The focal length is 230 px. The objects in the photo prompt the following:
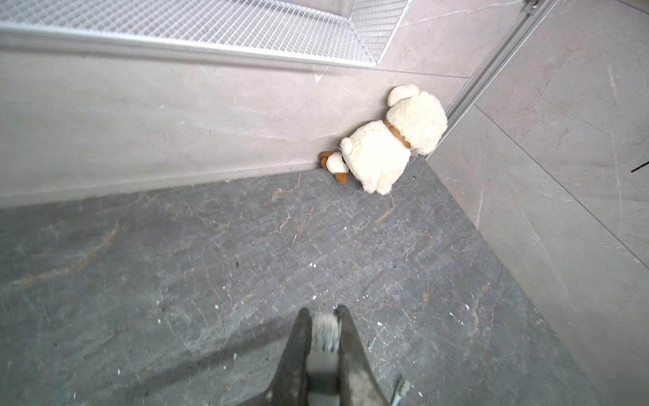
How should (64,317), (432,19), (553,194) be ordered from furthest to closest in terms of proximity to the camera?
(553,194), (432,19), (64,317)

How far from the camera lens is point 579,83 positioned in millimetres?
451

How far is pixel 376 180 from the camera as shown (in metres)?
0.526

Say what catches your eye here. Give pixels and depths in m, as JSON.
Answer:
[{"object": "bristles", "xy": [326, 334], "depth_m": 0.073}]

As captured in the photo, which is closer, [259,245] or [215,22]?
[215,22]

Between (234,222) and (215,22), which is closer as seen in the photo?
(215,22)

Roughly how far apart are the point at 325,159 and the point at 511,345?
1.722ft

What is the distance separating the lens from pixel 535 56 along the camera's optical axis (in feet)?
1.636

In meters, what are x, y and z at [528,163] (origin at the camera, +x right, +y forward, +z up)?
(0.487, 0.541, 0.067)

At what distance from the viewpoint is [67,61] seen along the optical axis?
0.898 ft

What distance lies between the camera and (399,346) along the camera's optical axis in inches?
15.17

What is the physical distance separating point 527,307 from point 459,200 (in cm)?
29.4

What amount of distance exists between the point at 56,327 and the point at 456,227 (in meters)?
0.745

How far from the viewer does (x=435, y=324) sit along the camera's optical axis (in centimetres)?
42.5

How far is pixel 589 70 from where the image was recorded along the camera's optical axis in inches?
17.17

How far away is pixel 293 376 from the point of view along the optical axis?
6.1cm

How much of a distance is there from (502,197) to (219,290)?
2.270ft

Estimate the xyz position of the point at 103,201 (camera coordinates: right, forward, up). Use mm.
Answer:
(-374, 385, -12)
